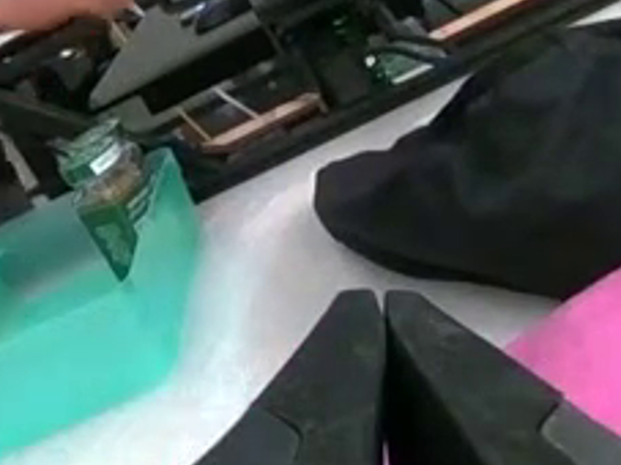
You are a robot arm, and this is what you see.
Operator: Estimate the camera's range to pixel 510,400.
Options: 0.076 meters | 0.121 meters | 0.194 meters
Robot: 0.076 meters
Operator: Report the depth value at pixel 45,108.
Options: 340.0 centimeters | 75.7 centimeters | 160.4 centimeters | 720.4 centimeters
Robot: 75.7 centimeters
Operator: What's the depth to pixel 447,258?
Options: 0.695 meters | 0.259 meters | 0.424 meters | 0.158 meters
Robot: 0.424 meters
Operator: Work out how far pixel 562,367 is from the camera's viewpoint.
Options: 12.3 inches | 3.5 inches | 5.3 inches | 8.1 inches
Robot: 12.3 inches
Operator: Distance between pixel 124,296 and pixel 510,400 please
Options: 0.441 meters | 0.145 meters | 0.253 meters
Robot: 0.441 meters
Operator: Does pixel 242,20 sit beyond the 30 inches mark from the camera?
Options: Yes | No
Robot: Yes
